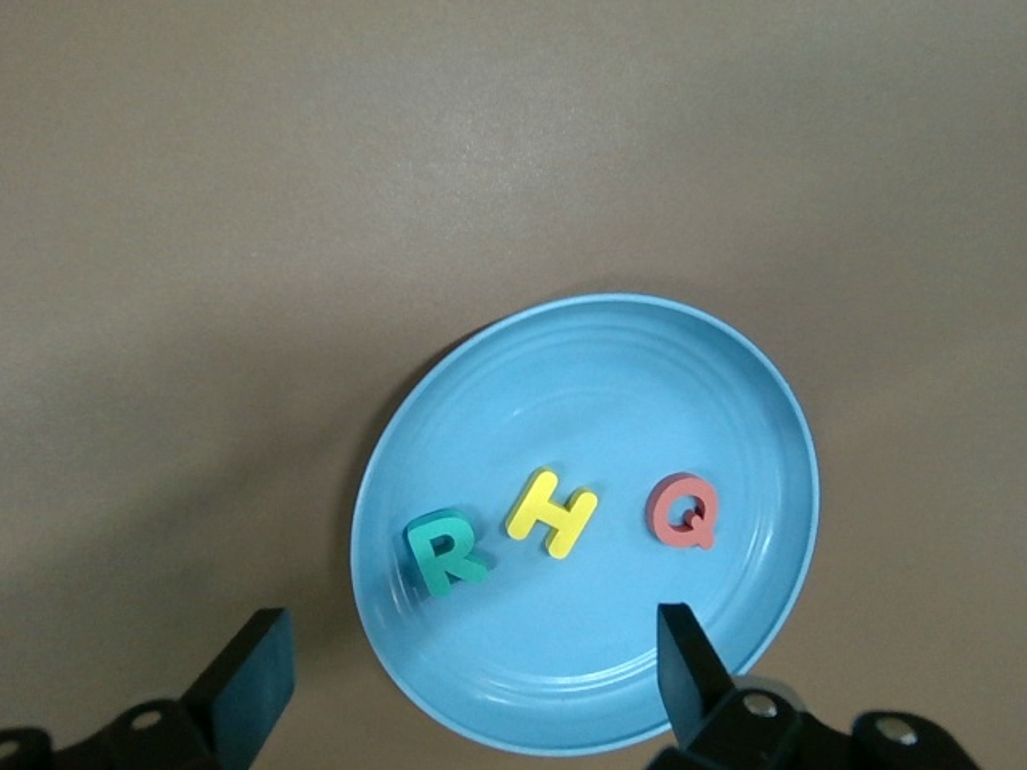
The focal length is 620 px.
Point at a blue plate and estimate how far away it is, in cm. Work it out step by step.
Pixel: (618, 392)
Opposite edges: (386, 668), (780, 376)
Size in the image = sqrt((780 - 386)^2 + (668 - 376)^2) = 490 px
Real size ≈ 19.5 cm
Distance = focal length * real size / size in the image = 620 * 19.5 / 490 = 24.7 cm
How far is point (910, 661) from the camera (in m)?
0.331
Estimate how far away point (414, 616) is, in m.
0.253
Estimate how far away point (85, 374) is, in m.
0.219
